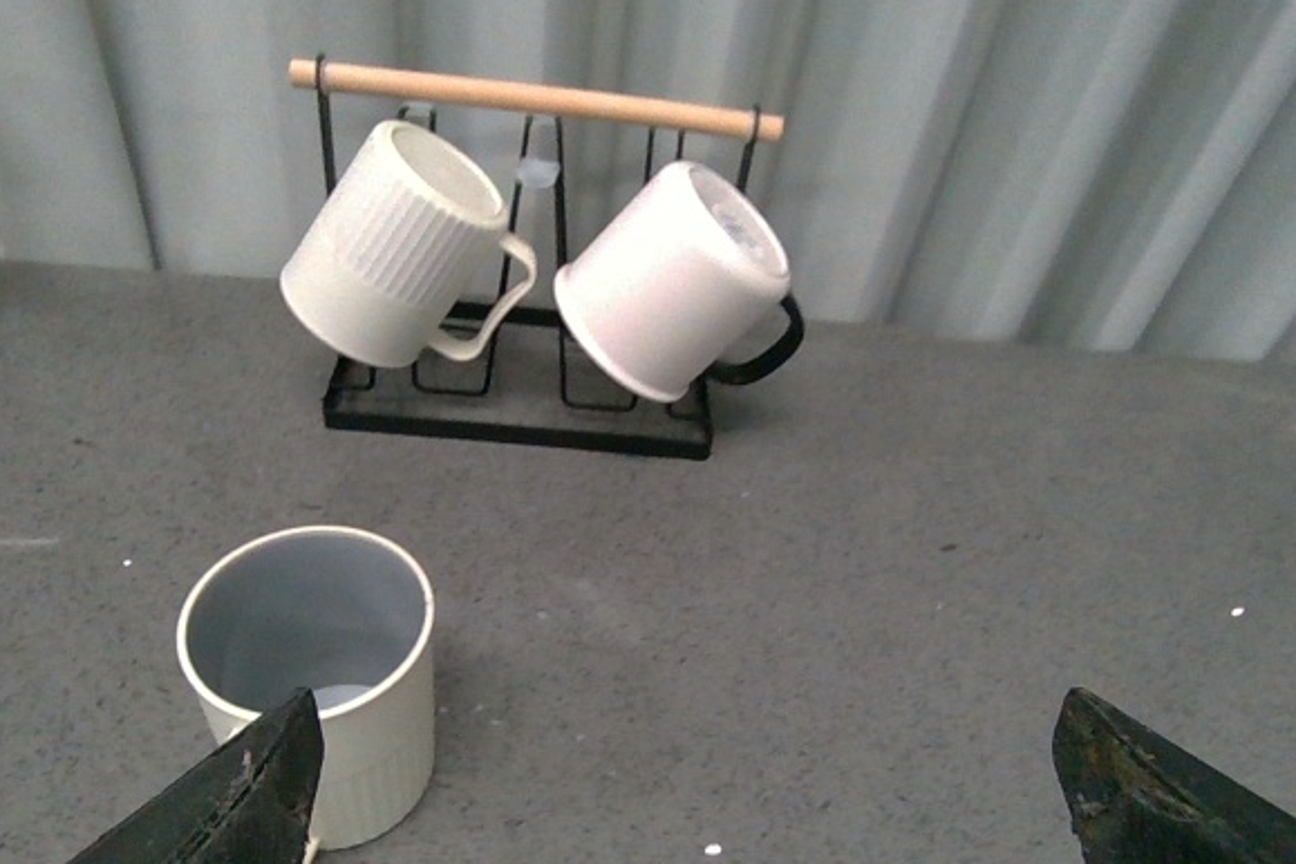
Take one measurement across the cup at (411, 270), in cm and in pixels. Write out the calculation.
Real size ≈ 11.4 cm
Edge pixels: (354, 356), (479, 168)
Size in the image = √((479 − 354)² + (356 − 168)²) = 226 px
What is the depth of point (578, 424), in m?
0.54
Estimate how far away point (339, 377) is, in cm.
53.2
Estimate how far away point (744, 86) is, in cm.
55.6
